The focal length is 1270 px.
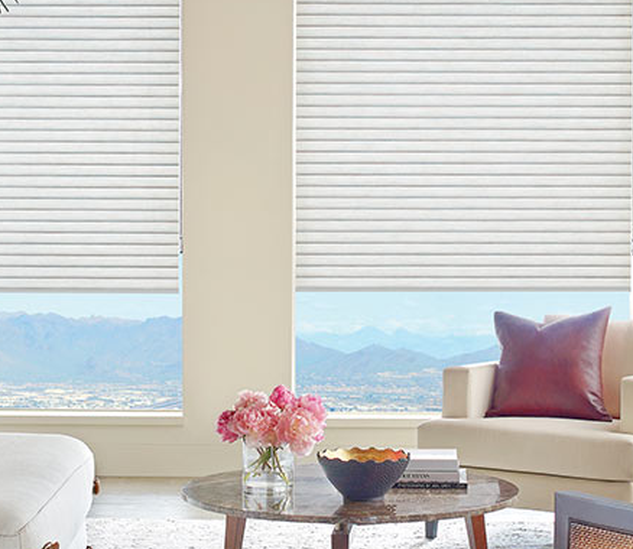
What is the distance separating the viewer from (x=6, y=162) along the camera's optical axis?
568 centimetres

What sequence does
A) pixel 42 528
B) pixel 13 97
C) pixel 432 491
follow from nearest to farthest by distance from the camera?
pixel 42 528 → pixel 432 491 → pixel 13 97

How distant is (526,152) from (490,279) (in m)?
0.59

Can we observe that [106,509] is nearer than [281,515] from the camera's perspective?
No

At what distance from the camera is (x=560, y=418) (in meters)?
4.71

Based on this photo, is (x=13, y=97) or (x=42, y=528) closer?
(x=42, y=528)

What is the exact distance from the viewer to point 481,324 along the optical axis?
12.6m

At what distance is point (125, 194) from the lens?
570cm

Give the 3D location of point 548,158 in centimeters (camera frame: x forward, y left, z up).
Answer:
(576, -103, 52)

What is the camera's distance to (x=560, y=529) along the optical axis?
8.68ft

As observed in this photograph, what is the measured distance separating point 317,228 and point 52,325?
6800mm

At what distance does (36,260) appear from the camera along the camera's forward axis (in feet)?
18.7

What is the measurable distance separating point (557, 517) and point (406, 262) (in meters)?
3.16

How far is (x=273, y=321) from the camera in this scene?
5633mm

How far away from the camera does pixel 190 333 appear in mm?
5601

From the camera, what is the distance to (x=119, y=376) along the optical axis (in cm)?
1197

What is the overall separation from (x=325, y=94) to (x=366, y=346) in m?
6.75

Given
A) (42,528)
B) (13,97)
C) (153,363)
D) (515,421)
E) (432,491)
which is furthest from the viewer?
(153,363)

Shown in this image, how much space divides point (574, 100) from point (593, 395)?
1585mm

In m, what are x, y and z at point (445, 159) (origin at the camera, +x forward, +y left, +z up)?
(5.78, -0.58, 0.52)

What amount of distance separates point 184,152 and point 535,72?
1617 millimetres

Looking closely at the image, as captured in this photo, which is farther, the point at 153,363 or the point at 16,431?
the point at 153,363

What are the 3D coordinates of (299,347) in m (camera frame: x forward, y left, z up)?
(12.17, 0.16, -0.69)
